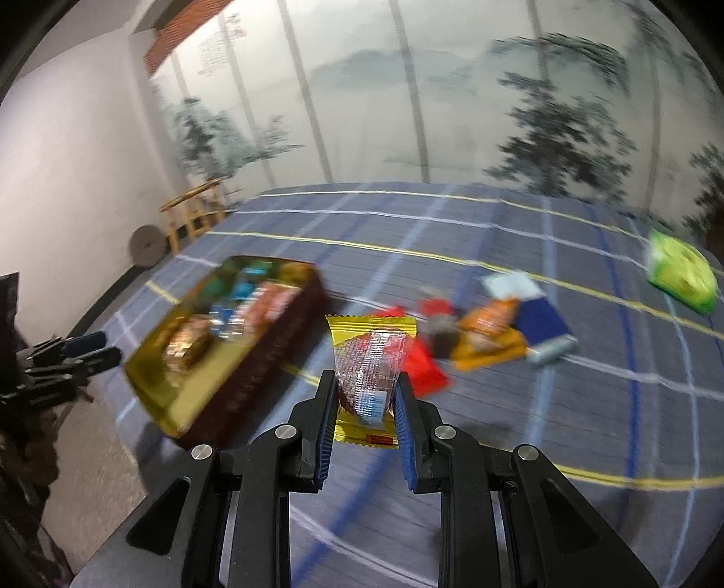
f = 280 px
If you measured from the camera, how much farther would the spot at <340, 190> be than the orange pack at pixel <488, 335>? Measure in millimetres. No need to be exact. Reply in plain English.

The spot at <340, 190> is farther from the camera than the orange pack at pixel <488, 335> by 419 millimeters.

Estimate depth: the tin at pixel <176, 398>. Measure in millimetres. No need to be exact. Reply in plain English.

From where the picture was taken, the tin at pixel <176, 398> is about 261 millimeters away.

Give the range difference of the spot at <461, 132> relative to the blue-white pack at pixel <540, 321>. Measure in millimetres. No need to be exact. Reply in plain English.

Relative to the camera, the spot at <461, 132> is deeper than the blue-white pack at pixel <540, 321> by 618 millimeters.

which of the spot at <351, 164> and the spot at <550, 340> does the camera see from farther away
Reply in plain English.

Of the spot at <351, 164> and the spot at <550, 340>, the one farther from the camera is the spot at <351, 164>.

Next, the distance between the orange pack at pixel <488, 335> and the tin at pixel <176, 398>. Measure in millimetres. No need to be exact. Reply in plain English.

Straight-line distance, the orange pack at pixel <488, 335> to the tin at pixel <176, 398>: 339 millimeters.

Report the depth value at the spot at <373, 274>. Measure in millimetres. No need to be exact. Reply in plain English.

The camera is separated from the spot at <373, 274> by 356 millimeters.

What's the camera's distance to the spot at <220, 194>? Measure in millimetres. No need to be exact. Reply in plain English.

From where the picture was taken, the spot at <220, 194> is about 1799 millimeters away.

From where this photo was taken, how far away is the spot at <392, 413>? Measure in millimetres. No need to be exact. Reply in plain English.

Looking through the camera, the spot at <392, 413> is about 106 millimeters away.

